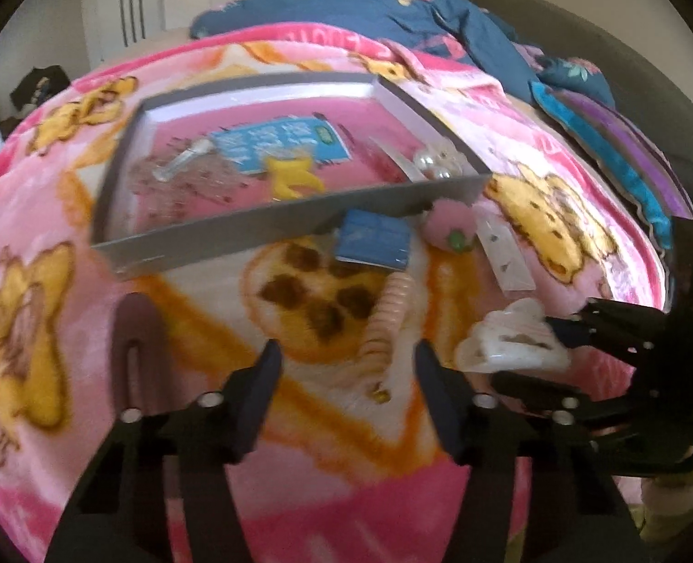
Please report the distance between the lens and the grey shallow box near column 218, row 235. 15.1 cm
So how far is the blue card near column 374, row 237 from the point at column 433, row 303? 5.5 cm
Depth to the blue card near column 374, row 237, please. 16.4 cm
closer to camera: the point at column 187, row 213 or the mauve clip near column 133, row 338? the mauve clip near column 133, row 338
The point at column 433, row 303 or the point at column 406, row 95: which one is farther away from the camera? the point at column 406, row 95
What depth would a depth sensor at the camera report for the point at column 475, row 286? 18.2 cm
Along the viewing direction, how far away is the point at column 128, row 266? 13.6 cm
camera to the point at column 545, row 164 distance pls 33.1 cm
